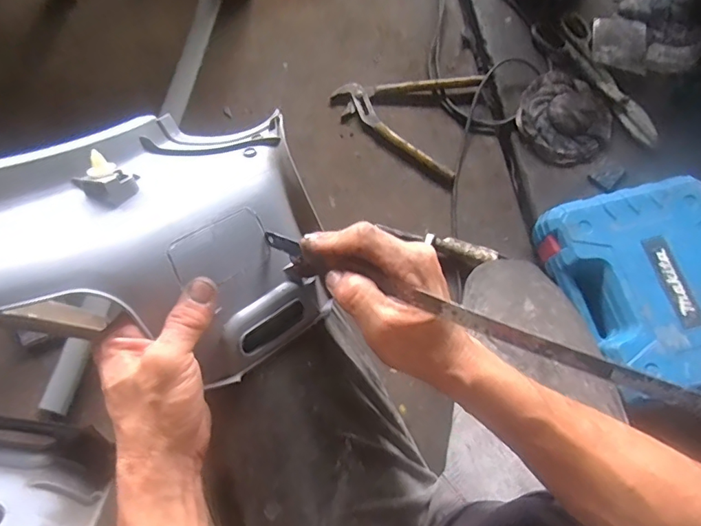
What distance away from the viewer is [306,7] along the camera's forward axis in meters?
0.862

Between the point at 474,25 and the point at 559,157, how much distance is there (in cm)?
28.7

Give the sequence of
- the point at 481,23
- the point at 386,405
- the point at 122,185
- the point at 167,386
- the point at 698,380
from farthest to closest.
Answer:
the point at 481,23, the point at 698,380, the point at 386,405, the point at 122,185, the point at 167,386

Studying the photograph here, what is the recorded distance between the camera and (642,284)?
24.57 inches

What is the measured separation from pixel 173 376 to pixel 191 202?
0.383ft

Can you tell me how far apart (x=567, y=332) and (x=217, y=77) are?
659 mm

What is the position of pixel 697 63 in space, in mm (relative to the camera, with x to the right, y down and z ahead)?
(579, -333, 826)

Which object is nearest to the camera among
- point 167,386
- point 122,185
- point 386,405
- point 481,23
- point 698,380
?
point 167,386

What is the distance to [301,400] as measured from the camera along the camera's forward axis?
0.345 meters

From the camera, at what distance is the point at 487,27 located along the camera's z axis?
855 millimetres

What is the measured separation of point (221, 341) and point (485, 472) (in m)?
0.252

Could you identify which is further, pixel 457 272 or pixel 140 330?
pixel 457 272

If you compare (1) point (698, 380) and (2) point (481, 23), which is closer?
(1) point (698, 380)

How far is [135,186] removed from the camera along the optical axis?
32.9cm

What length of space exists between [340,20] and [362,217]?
36.9 cm

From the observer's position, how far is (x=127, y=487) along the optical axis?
10.59 inches

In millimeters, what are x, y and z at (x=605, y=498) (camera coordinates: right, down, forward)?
(163, 151, 316)

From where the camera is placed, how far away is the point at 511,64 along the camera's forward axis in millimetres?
814

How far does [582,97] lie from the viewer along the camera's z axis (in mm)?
779

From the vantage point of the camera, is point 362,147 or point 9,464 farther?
point 362,147

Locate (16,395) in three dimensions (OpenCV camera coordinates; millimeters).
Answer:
(-430, 170, 630)

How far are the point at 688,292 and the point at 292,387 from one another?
560mm

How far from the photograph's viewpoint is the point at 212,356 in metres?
0.335
